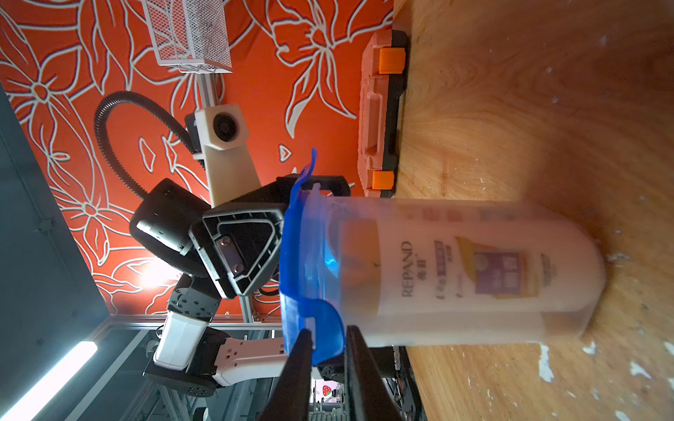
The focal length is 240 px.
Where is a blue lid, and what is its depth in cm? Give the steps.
Location: (307, 312)
Edges: (280, 260), (332, 255)
Span in pixels = sqrt((332 - 280)^2 + (260 - 255)^2) = 52 px
True span ≈ 2.3 cm
Distance from the camera = focal length * true span / span in pixels = 240 * 2.3 / 52 = 10.6 cm
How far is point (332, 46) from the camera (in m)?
0.538
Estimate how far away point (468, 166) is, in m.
0.216
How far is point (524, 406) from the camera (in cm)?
15.2
